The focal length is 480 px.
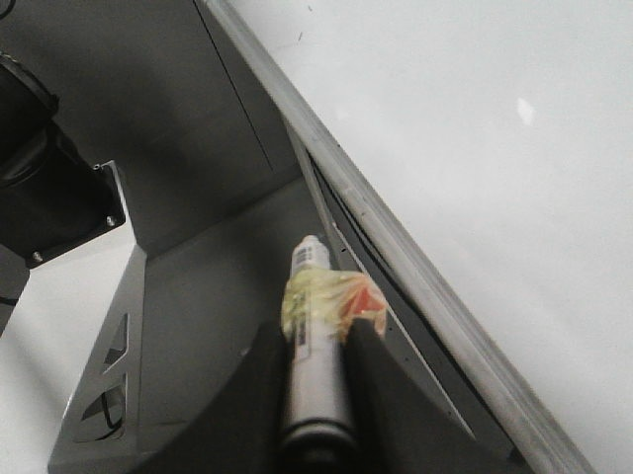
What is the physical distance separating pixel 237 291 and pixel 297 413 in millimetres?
1232

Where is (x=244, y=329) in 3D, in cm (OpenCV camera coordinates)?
(-19.3, 26.2, 123.3)

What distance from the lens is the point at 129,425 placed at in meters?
0.514

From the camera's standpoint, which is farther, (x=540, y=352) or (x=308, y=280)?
(x=540, y=352)

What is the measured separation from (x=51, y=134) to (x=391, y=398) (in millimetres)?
383

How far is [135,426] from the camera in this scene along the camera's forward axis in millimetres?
521

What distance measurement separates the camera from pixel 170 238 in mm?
1380

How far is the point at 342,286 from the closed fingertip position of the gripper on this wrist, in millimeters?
19

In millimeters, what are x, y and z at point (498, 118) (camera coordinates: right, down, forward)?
(78, -47, 213)

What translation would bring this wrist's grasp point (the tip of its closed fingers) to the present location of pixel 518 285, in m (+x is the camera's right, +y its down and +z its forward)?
(0.081, -0.007, 0.083)

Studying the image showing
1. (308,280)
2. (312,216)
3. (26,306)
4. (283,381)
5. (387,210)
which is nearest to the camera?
(283,381)

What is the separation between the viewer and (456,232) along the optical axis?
22.6 centimetres

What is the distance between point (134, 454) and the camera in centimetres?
52.3

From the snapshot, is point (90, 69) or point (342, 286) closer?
point (342, 286)

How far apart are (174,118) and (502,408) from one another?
3.327ft

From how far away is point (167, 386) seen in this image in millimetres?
1215

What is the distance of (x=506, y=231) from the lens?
8.12 inches

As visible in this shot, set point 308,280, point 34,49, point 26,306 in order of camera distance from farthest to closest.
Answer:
point 34,49, point 26,306, point 308,280

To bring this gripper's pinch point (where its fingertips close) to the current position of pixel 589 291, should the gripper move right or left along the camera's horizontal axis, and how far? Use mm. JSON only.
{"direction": "right", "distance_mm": 98}

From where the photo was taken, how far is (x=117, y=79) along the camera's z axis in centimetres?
94.2

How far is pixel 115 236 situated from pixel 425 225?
30.0 cm

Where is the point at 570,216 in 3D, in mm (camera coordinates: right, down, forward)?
(95, -4, 186)

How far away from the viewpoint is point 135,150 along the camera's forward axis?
1.112m

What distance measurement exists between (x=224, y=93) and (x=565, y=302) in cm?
99.6

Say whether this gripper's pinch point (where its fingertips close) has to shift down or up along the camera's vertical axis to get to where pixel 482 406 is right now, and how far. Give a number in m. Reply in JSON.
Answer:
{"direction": "down", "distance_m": 0.044}

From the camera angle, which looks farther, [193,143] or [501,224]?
[193,143]

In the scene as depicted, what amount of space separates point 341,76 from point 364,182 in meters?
0.071
